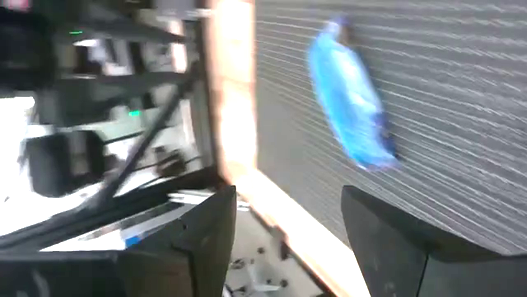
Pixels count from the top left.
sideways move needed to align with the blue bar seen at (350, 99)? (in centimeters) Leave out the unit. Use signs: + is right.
+5.4
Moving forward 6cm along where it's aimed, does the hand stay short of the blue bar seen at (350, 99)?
yes
